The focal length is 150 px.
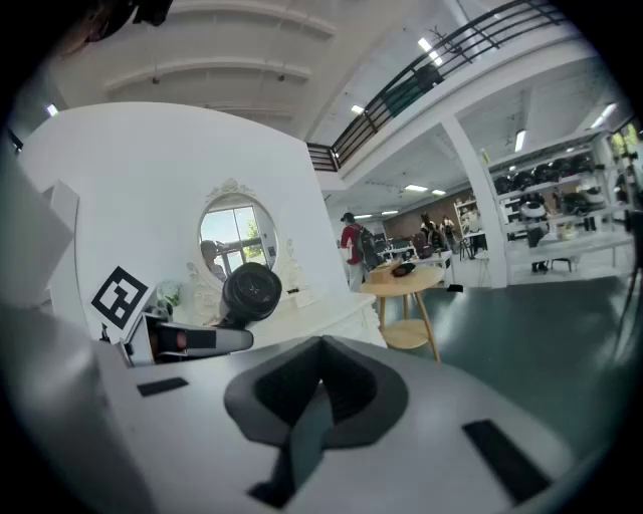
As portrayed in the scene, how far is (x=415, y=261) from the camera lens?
248.8cm

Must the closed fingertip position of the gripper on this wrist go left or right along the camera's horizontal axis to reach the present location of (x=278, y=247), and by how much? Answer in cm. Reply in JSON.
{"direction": "left", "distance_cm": 25.9}

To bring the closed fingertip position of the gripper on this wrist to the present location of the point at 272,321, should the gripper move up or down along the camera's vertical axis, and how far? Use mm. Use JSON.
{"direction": "down", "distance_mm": 261}

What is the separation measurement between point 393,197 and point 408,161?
6.413 ft

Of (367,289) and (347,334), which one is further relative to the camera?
(367,289)

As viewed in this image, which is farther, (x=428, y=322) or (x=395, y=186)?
(x=395, y=186)

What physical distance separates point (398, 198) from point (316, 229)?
4754 mm

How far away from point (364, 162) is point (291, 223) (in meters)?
2.552

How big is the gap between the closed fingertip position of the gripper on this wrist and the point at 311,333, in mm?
461

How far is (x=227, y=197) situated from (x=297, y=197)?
0.476 m

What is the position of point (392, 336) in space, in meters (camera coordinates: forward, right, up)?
(1.026, 0.533, -0.596)

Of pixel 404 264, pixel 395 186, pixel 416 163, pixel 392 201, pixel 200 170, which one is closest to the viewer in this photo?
pixel 200 170

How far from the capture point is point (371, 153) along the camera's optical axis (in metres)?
2.429

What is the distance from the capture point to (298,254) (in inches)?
39.61

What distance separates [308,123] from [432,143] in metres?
3.195

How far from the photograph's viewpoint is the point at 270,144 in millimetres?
978

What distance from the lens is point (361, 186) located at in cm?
352.9

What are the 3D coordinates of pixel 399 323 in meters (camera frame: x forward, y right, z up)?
(1.174, 0.665, -0.563)

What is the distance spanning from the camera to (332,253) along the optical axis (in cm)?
114.1

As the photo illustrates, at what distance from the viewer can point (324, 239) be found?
1.122m

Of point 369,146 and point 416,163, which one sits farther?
point 416,163

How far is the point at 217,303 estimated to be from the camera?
706 millimetres

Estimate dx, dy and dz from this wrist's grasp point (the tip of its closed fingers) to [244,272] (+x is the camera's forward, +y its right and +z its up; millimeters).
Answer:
(58, -83, 37)

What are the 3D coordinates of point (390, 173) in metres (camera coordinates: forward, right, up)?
(3.191, 1.630, 2.062)

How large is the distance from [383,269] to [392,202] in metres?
4.946

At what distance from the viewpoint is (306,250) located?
1.039 meters

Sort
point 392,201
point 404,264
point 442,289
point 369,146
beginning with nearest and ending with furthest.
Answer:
1. point 404,264
2. point 442,289
3. point 369,146
4. point 392,201
